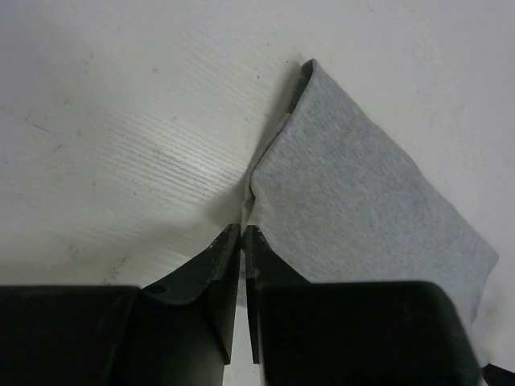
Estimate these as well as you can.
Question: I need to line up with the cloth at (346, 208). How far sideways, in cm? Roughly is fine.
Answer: 8 centimetres right

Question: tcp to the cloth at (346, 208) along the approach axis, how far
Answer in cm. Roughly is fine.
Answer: 7 centimetres

